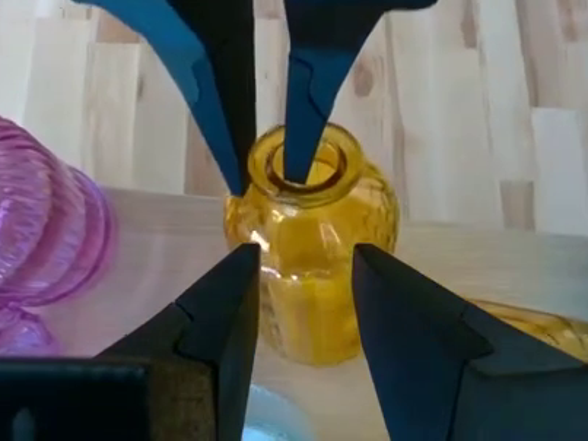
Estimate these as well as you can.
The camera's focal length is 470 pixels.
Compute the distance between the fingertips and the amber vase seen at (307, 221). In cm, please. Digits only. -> 3.1
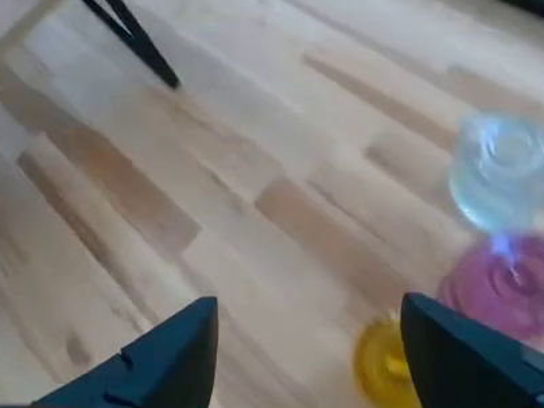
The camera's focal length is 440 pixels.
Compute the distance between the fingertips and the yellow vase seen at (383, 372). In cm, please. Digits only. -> 21.0
